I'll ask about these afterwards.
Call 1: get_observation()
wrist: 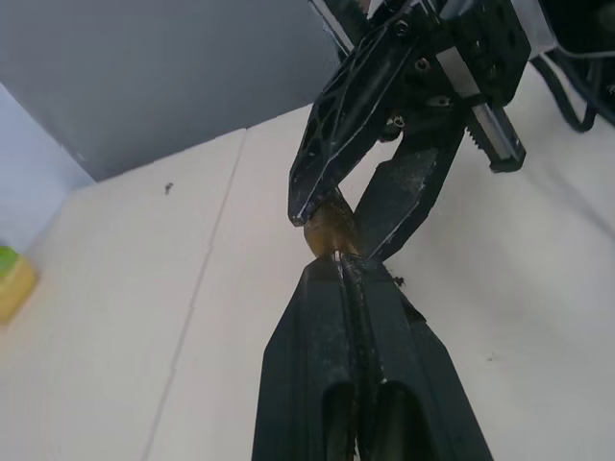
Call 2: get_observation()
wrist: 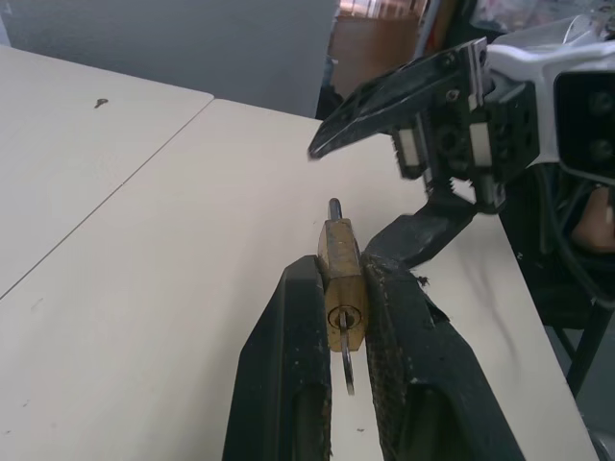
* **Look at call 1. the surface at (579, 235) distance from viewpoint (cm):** 23.8
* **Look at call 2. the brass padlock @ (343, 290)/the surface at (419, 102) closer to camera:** brass padlock @ (343, 290)
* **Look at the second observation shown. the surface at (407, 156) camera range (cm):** 17.5
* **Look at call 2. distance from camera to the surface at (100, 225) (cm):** 30.5
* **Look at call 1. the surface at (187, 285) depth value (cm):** 37.0
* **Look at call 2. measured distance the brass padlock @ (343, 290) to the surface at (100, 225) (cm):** 27.9
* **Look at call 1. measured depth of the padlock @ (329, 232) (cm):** 10.4
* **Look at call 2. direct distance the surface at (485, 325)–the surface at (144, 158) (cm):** 35.9
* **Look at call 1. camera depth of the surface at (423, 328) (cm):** 6.9
